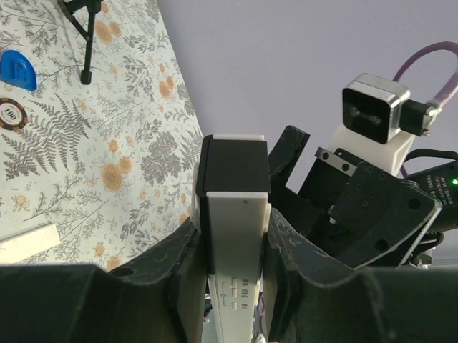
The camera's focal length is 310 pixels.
Give the coordinates of the round chip relative to where the fingertips meet when the gripper is closed, in centimeters, camera axes x forward, y left, z up. Answer: (21.5, 27.8, 9.1)
